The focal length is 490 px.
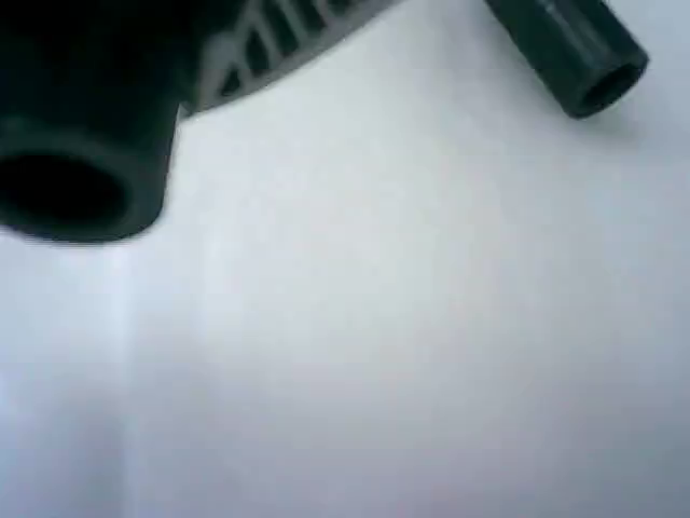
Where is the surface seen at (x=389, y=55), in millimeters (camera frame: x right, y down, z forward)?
(10, -37, 92)

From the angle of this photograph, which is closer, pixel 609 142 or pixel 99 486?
pixel 99 486

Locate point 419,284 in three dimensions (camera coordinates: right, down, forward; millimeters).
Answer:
(13, 5, 76)

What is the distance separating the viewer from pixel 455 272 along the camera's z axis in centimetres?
7.8

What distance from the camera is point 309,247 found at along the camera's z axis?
7.3 centimetres

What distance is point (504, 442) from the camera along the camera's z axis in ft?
0.228

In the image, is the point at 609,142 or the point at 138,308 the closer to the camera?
the point at 138,308

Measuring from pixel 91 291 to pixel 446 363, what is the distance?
50mm

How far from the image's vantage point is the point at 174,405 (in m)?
0.060

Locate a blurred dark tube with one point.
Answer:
(77, 183)

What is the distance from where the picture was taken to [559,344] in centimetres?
7.8

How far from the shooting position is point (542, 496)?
0.068 meters

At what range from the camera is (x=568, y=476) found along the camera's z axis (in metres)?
0.070

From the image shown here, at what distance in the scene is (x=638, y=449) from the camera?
0.075 metres

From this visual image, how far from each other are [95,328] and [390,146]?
0.053 m

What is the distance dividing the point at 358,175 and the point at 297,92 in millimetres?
18
